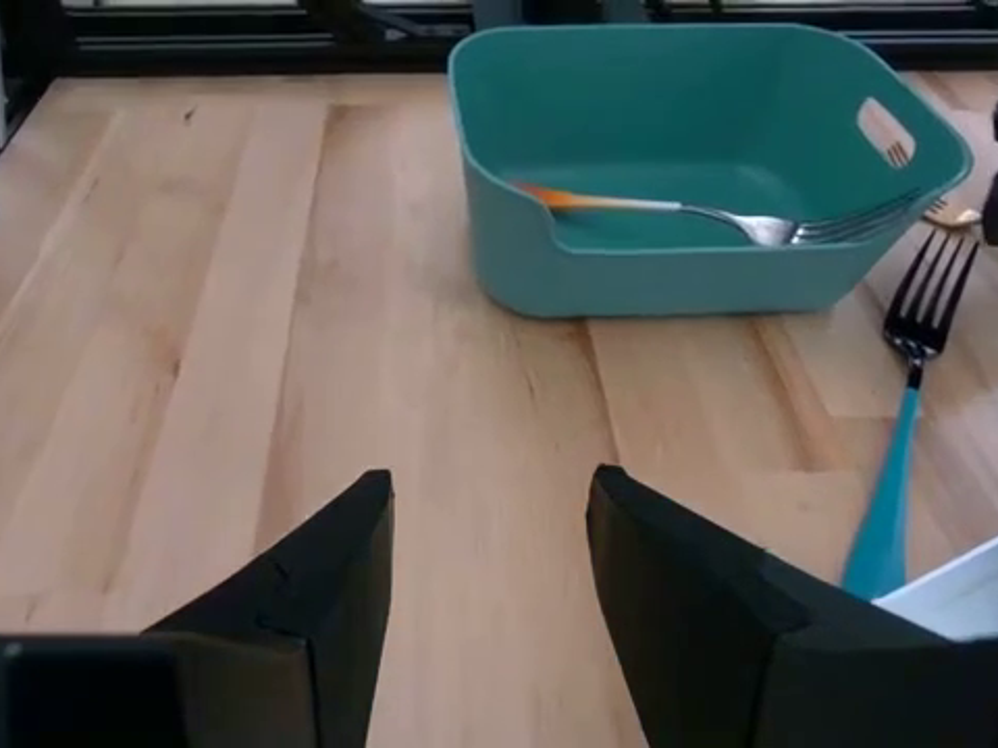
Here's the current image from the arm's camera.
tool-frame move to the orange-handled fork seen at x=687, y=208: right by 121 mm, then up by 15 mm, then forward by 264 mm
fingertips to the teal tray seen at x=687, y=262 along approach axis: 174 mm
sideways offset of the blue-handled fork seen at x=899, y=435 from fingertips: right by 176 mm
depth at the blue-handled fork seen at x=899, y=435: 269 mm
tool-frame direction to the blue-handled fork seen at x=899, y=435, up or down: down
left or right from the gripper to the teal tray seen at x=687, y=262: right
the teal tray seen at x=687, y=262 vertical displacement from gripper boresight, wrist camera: up by 4 mm
